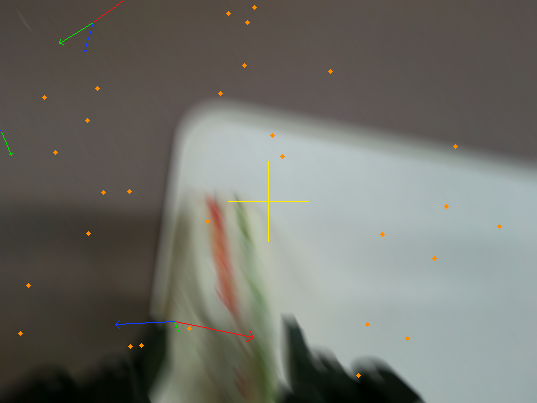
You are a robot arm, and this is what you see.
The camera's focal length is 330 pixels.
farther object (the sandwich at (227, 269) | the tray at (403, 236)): tray
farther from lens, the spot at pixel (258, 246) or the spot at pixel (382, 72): spot at pixel (382, 72)
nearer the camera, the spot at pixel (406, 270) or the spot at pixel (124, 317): spot at pixel (124, 317)
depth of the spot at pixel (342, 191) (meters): 0.26
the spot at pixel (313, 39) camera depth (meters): 0.26
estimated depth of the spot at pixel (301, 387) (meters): 0.10
